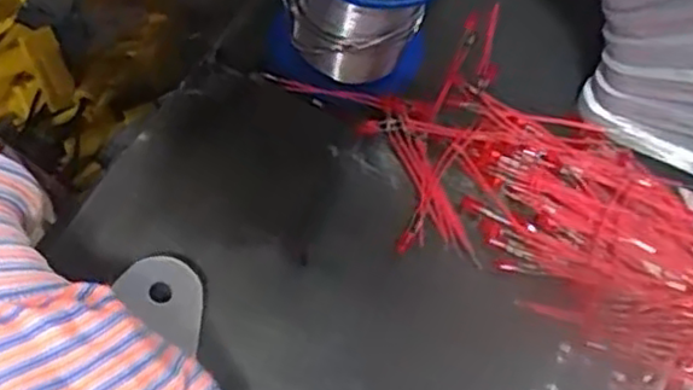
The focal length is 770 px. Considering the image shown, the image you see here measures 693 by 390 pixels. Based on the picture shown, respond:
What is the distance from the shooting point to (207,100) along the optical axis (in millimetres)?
318

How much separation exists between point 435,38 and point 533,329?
188 millimetres

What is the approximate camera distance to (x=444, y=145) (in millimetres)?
321

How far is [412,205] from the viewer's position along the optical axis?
0.991ft

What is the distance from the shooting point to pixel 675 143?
326 millimetres

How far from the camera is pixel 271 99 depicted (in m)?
0.322

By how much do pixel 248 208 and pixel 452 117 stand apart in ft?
0.316

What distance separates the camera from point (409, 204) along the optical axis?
0.302 meters

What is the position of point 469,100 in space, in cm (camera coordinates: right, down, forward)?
(5.0, -4.0, 33.4)

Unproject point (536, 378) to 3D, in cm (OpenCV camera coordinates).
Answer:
(6.4, 6.3, 27.9)

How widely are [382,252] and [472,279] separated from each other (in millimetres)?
35

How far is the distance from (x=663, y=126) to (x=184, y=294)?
0.199m

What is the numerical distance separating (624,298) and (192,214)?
0.529 feet

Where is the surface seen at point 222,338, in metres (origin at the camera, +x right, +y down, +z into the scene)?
(-0.044, 0.050, 0.267)

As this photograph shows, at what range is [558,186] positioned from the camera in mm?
316

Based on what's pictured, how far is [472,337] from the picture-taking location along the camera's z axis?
283 mm

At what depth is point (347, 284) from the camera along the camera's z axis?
28.6 cm

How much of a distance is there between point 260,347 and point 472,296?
0.265ft
